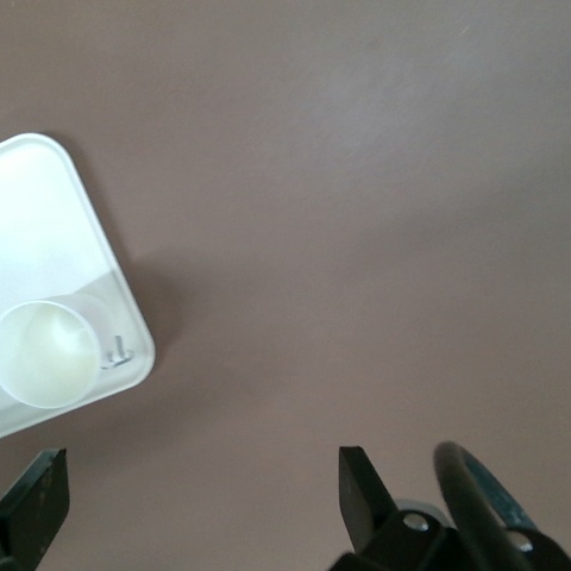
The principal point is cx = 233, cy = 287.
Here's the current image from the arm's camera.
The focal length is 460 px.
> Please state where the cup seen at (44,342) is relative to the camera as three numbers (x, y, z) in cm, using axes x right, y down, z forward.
(-16.1, 4.7, 39.1)
